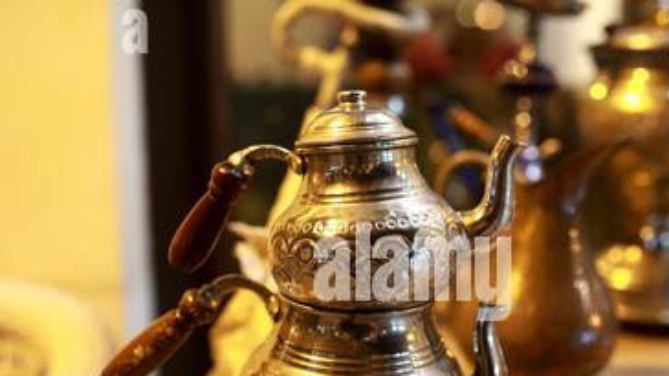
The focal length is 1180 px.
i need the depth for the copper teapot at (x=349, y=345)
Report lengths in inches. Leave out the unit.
34.8

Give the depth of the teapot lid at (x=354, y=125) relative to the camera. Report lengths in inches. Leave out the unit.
34.3

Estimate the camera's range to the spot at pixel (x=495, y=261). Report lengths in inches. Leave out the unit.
43.5

